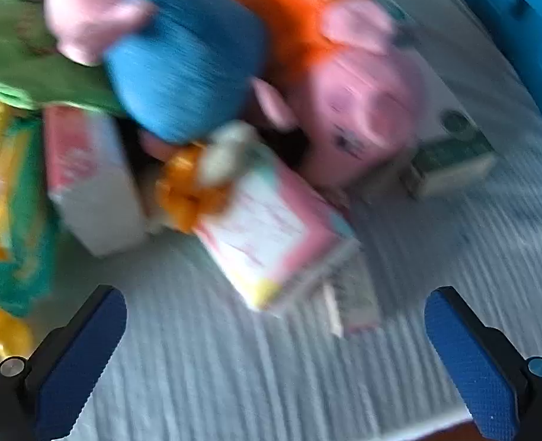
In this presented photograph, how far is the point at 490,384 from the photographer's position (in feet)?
0.226

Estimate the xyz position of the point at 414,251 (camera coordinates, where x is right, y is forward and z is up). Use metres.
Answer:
(0.105, 0.253, -0.024)

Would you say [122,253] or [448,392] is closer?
[448,392]

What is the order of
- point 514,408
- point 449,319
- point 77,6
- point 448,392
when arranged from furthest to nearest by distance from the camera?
point 448,392 > point 77,6 > point 449,319 > point 514,408

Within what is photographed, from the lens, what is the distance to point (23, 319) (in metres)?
0.234

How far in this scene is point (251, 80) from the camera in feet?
0.711

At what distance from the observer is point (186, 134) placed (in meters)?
0.213

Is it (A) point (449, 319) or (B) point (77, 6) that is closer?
(A) point (449, 319)

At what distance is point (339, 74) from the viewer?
0.216 meters

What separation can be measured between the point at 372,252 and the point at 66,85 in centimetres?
23.7

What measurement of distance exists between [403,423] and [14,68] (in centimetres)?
33.5

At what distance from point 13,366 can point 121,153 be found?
6.57 inches

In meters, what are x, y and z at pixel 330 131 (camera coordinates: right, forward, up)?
(0.039, 0.229, 0.057)

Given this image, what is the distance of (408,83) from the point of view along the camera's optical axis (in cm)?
21.6

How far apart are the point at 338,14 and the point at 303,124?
0.258 feet

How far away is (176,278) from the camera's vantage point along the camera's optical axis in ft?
0.832

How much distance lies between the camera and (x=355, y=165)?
0.801 ft

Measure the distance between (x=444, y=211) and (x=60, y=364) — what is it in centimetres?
27.3

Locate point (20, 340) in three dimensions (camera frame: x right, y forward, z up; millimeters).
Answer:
(-188, 219, -96)

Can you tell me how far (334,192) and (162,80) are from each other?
0.144 meters

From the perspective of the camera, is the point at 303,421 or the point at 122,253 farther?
the point at 122,253

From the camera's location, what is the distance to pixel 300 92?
0.235 meters

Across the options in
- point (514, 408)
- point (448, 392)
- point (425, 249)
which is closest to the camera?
point (514, 408)
